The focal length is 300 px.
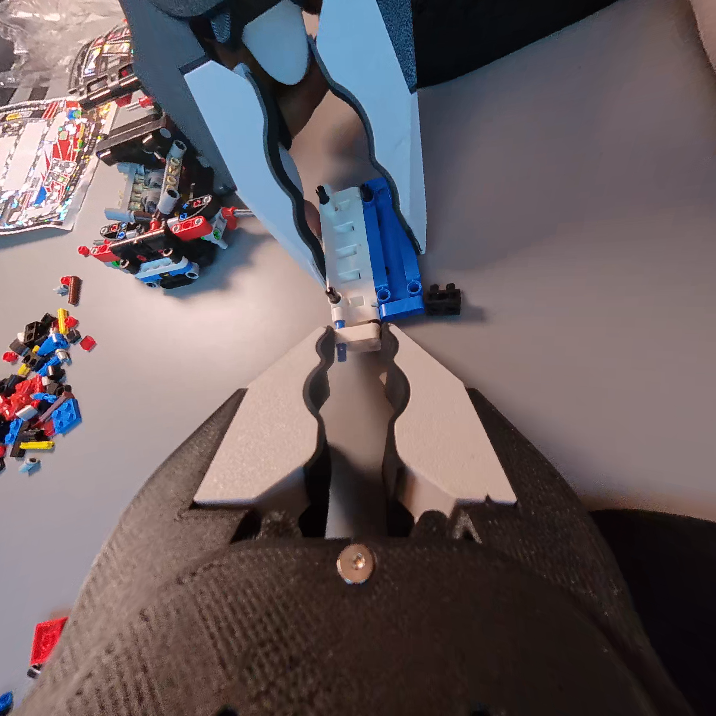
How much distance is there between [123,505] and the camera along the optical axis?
165 mm

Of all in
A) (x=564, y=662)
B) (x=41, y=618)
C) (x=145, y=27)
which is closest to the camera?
(x=564, y=662)

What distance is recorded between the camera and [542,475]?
6.9 cm

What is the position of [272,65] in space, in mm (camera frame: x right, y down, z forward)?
(-38, -129, 133)

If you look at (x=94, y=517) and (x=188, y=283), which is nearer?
(x=94, y=517)

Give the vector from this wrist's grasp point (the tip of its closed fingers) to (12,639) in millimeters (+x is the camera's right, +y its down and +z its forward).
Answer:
(-181, 162, 4)

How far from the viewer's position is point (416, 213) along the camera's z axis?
14.2 centimetres

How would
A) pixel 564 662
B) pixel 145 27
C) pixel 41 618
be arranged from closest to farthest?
1. pixel 564 662
2. pixel 145 27
3. pixel 41 618

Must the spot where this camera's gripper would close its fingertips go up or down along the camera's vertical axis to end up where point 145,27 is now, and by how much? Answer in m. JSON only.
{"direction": "up", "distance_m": 0.105}

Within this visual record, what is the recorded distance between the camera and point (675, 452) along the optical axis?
11.3 cm

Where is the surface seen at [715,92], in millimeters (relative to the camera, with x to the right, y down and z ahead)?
(180, -134, 151)

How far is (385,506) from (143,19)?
20.8 centimetres

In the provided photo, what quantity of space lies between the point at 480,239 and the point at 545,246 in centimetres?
3.1

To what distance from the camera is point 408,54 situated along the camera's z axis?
0.111 meters

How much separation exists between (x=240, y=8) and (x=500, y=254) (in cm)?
14.5

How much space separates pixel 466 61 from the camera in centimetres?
19.4

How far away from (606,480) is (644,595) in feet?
0.119

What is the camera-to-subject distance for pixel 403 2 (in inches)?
4.08

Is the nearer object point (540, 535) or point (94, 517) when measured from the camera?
point (540, 535)

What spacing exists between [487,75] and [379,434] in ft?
0.774

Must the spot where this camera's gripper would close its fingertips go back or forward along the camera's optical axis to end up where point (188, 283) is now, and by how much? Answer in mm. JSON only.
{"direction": "forward", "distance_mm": 52}

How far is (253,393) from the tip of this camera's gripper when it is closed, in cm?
7.3

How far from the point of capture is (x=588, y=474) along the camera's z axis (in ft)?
0.385

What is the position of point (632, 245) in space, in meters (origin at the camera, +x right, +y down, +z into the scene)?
(0.127, -0.052, 0.139)

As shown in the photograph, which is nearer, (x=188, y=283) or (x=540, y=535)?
(x=540, y=535)

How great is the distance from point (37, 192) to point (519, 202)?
1.330 feet

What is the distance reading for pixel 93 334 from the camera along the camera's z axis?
0.700 ft
